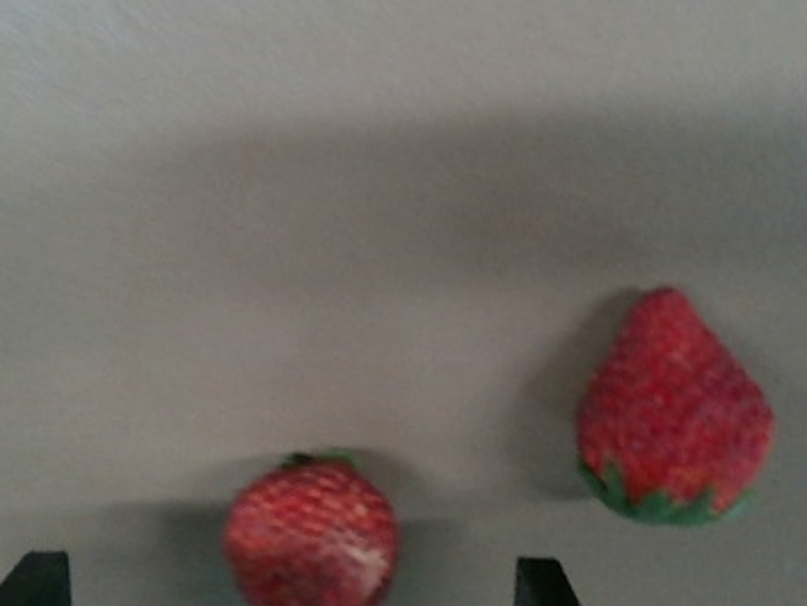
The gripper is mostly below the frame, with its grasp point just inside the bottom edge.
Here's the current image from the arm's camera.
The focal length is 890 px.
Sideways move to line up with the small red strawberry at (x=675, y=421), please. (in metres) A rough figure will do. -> Close to 0.06 metres to the right.
